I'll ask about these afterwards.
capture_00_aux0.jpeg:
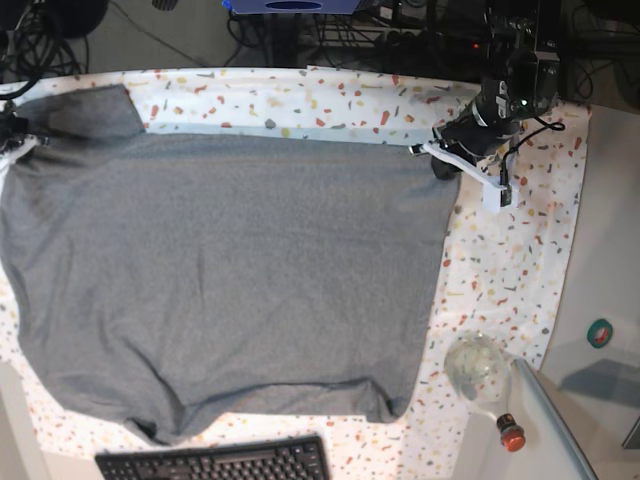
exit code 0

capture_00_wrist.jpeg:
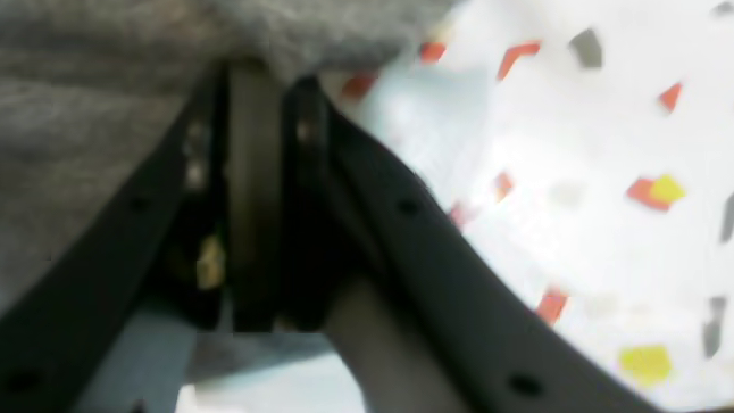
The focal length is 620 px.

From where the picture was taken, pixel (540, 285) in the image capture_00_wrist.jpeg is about 16.6 centimeters away.
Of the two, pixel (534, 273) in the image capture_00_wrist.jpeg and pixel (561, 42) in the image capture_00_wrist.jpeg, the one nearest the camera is pixel (561, 42) in the image capture_00_wrist.jpeg.
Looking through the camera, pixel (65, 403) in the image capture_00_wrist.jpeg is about 5.3 centimeters away.
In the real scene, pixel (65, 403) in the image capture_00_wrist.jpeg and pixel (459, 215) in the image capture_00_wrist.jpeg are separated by 11.4 centimeters, point to point.
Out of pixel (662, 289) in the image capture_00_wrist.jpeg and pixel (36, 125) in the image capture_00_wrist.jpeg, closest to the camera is pixel (36, 125) in the image capture_00_wrist.jpeg.
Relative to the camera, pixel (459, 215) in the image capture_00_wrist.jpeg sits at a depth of 15.5 centimeters.
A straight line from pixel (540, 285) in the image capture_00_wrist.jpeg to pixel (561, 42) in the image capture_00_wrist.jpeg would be 6.0 centimeters long.
